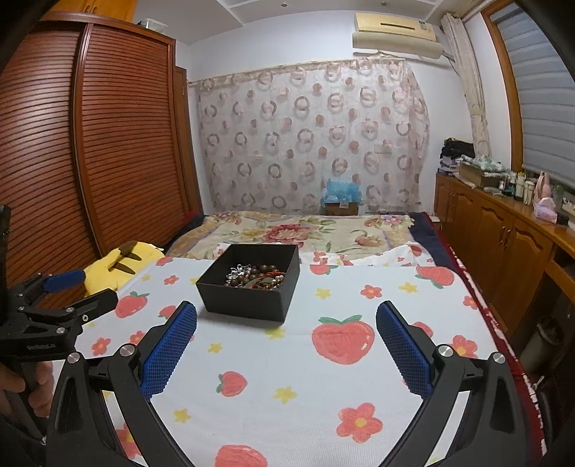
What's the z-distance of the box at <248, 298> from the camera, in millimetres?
285 millimetres
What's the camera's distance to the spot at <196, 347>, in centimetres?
26 centimetres
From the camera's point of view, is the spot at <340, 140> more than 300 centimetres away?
No
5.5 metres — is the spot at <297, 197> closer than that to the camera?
Yes
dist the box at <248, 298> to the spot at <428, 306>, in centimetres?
26 centimetres
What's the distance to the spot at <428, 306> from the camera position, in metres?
0.27 metres
